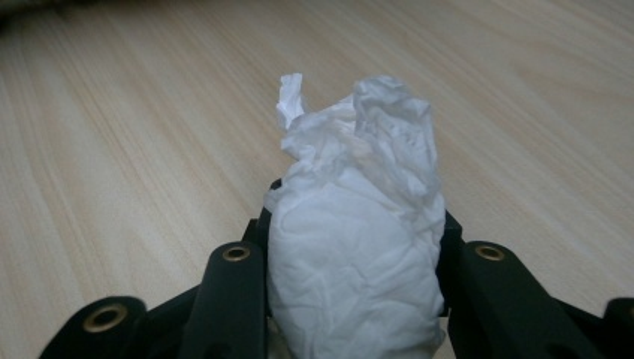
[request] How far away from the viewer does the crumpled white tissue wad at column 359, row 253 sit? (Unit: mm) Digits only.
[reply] 70
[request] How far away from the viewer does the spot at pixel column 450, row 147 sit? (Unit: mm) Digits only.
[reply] 133
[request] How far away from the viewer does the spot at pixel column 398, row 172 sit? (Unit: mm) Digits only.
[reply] 81
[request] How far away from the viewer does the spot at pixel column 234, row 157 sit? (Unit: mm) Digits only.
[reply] 135
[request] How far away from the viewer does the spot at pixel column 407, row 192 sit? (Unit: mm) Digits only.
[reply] 79
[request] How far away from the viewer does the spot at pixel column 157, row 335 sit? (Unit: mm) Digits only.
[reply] 63
